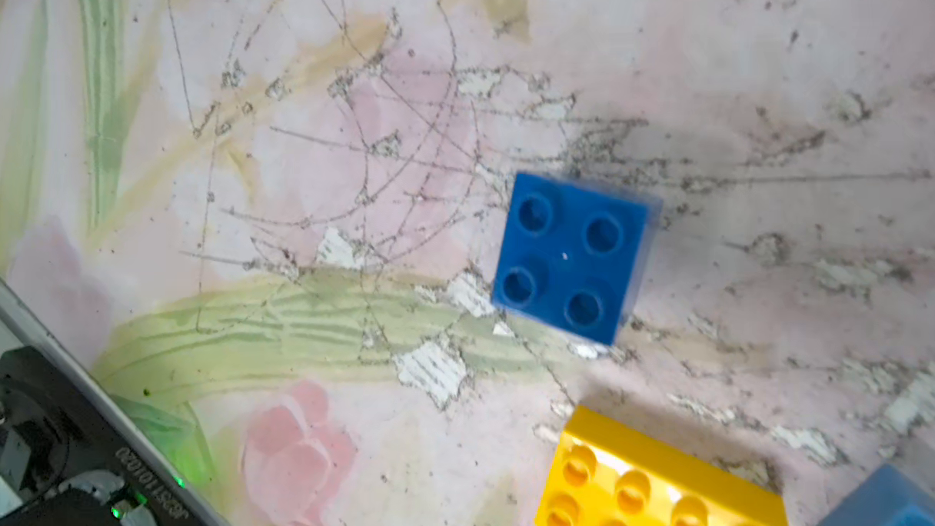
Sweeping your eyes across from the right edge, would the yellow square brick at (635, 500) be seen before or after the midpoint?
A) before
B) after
A) before
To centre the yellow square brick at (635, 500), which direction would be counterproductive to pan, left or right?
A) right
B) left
B) left
